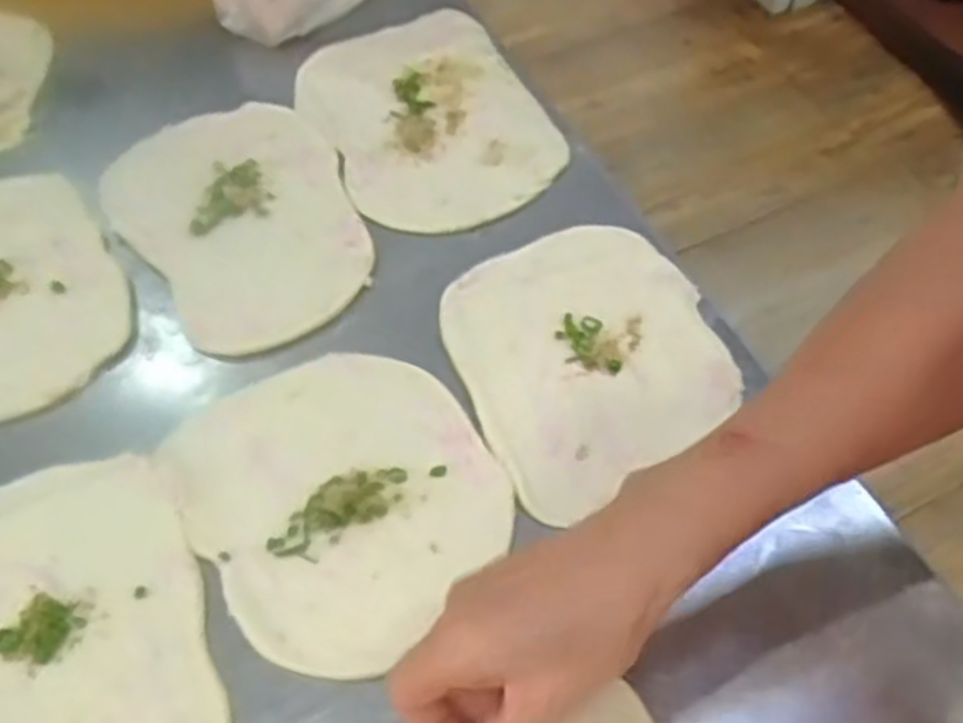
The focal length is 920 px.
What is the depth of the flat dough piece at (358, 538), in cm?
43.0
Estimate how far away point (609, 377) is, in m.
0.468
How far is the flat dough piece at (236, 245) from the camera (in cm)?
52.9
